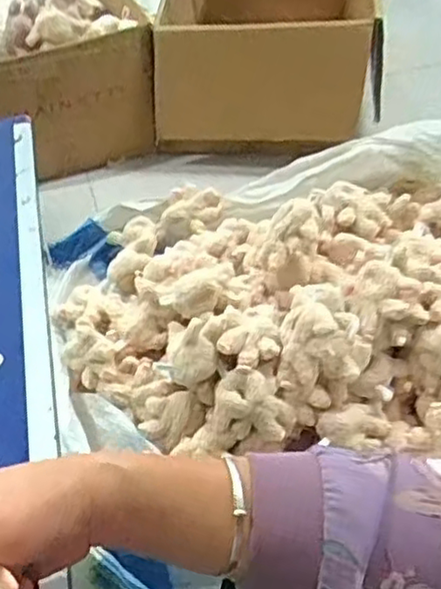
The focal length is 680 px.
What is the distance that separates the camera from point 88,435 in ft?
3.472

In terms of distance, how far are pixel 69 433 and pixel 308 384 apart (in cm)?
36.6

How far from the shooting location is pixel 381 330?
41.84 inches

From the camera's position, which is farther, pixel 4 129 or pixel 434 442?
pixel 434 442

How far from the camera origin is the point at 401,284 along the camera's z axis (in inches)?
42.07

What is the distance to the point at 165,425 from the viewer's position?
104.4 centimetres

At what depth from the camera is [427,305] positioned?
3.580 feet

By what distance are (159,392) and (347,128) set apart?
4.102 ft

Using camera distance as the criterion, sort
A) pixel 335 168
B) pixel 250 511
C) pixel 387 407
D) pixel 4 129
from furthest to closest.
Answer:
pixel 335 168
pixel 387 407
pixel 4 129
pixel 250 511

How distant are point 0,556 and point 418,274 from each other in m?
0.921

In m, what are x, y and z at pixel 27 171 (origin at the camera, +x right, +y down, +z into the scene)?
(-0.188, -0.115, 0.672)

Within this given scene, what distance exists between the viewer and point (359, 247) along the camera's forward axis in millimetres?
1185

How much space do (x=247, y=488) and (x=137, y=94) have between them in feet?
4.442

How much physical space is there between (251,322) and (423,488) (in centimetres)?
70.1

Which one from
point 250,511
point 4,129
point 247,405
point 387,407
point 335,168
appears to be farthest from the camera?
point 335,168

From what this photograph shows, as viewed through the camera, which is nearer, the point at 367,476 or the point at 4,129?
the point at 367,476

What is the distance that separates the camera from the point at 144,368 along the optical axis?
1.082 metres

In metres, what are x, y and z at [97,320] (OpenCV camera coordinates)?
(-0.216, 0.047, 1.186)

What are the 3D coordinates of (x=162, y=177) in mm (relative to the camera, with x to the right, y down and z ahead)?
(-142, -260, 1671)

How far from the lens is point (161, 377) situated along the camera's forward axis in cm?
106.8

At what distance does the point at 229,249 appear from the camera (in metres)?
1.280

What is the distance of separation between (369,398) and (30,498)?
0.835m

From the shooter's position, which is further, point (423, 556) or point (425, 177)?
point (425, 177)
